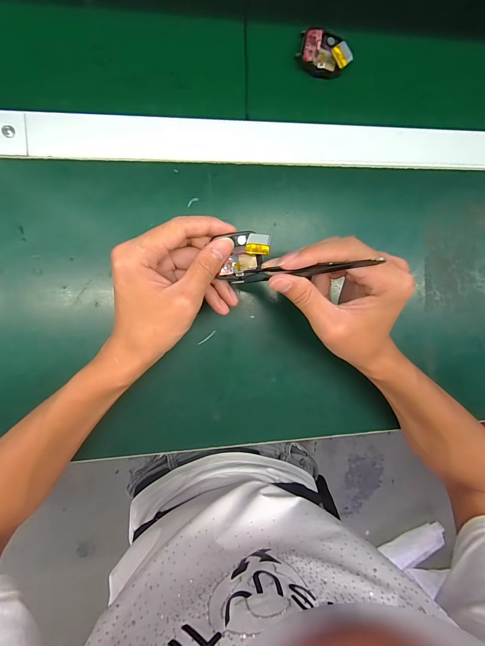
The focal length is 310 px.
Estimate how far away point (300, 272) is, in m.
0.23
